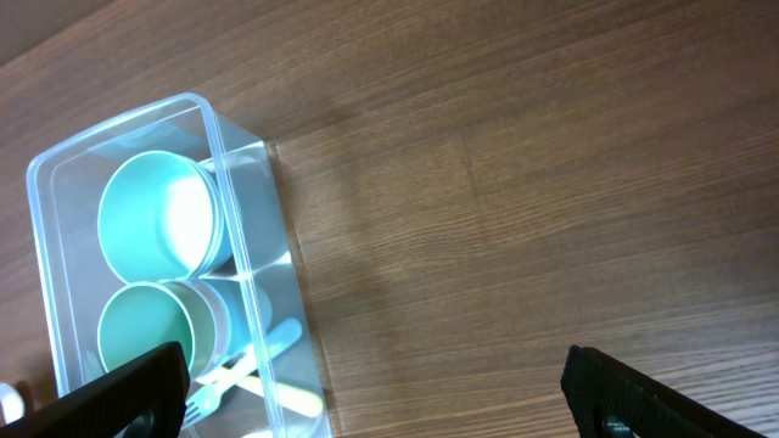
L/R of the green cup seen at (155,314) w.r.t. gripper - Left.
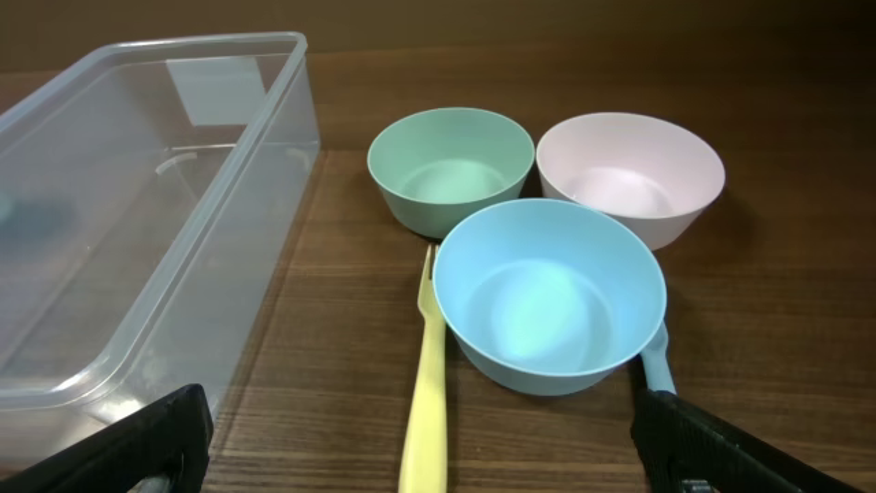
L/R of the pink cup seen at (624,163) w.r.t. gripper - Right.
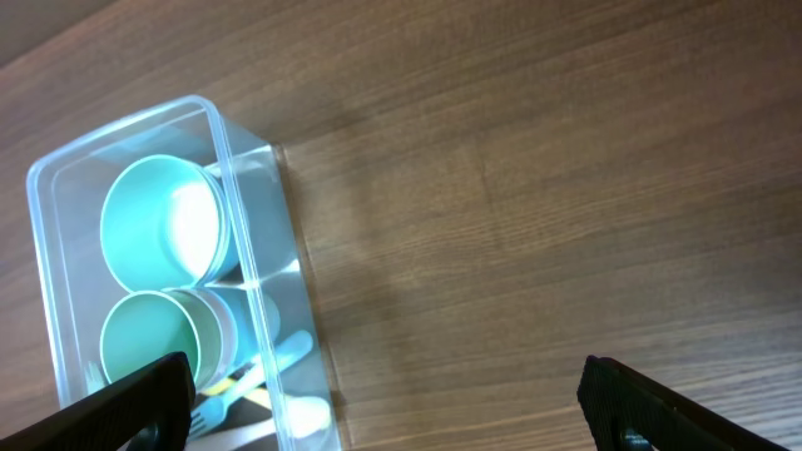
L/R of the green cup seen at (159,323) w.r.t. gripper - Left.
